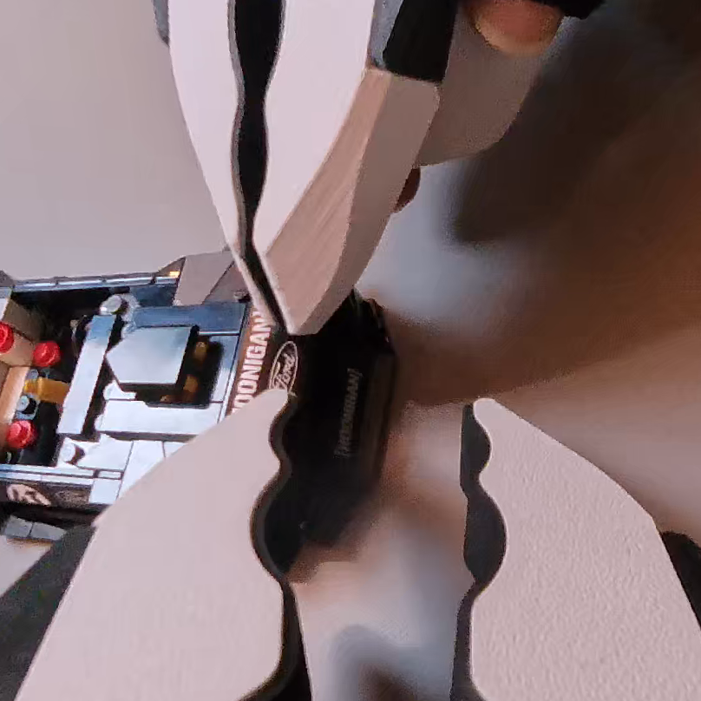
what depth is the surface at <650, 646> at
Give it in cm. approximately 7.1 centimeters
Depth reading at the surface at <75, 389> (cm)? approximately 17.5 centimeters
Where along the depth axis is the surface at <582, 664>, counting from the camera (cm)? approximately 6.9 centimeters
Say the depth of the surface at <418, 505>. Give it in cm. approximately 15.2 centimeters
